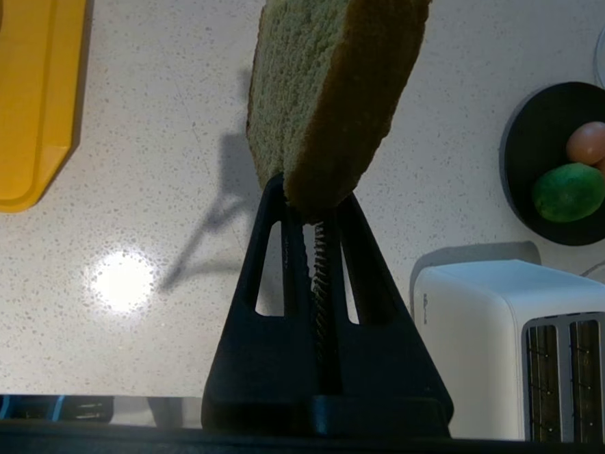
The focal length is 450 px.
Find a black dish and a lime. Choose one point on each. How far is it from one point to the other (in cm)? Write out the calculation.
Black dish: at (528, 167), depth ~ 54.2 cm
Lime: at (569, 192), depth ~ 49.6 cm
Offset in the image plane ~ 3.7 cm
Depth offset = 54.2 - 49.6 = 4.6 cm
Total distance = sqrt(offset in the image plane**2 + depth offset**2) = sqrt(3.7**2 + 4.6**2) = 5.9 cm
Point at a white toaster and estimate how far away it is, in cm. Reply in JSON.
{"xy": [480, 331], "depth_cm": 39.4}
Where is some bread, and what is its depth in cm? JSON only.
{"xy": [330, 77], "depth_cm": 7.3}
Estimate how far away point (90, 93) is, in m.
0.45
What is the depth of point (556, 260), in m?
0.57
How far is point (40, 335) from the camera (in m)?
0.45
